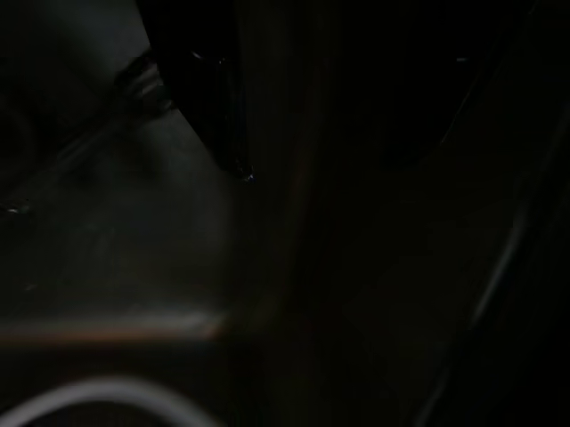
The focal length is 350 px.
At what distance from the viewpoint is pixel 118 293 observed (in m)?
0.290

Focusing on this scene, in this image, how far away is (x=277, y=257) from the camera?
29.9cm

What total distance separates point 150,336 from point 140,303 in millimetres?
29

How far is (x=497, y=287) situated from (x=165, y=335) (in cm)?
26.0

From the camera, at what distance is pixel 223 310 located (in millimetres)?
310

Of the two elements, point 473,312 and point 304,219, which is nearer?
point 473,312

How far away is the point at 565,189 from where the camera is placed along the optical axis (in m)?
0.110

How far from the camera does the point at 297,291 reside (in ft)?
0.902

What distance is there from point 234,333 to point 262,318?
2.7 cm

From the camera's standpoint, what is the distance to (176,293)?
30.7cm

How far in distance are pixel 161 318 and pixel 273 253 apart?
0.112m

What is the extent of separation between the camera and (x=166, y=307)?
30.3 cm

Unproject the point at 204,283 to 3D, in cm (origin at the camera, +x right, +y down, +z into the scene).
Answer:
(-7.0, 5.5, 30.7)

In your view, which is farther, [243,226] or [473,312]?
[243,226]

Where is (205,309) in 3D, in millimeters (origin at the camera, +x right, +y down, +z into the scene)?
(-70, 78, 310)

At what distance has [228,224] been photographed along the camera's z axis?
30.2 cm

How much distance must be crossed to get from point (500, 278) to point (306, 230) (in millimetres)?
159

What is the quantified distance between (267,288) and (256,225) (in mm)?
57

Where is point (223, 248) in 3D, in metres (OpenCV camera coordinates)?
(-0.053, 0.025, 0.308)

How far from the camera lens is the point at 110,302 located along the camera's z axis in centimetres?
28.9
